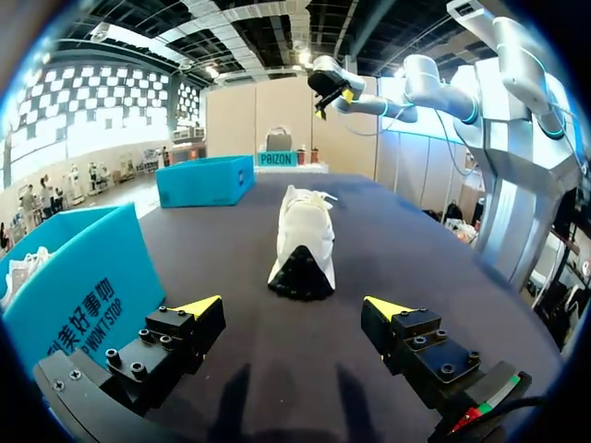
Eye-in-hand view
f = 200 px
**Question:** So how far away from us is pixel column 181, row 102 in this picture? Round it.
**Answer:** ~490 centimetres

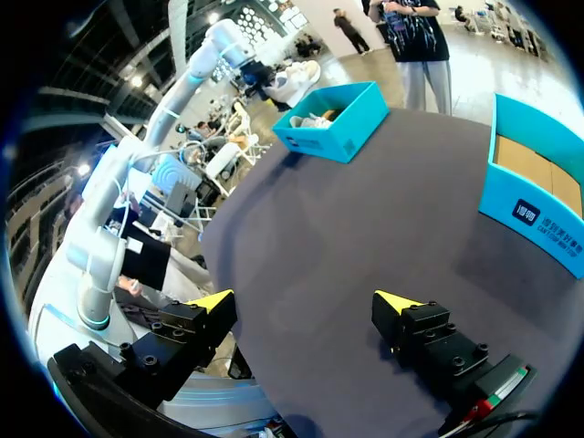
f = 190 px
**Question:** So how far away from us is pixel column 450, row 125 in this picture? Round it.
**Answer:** ~41 centimetres

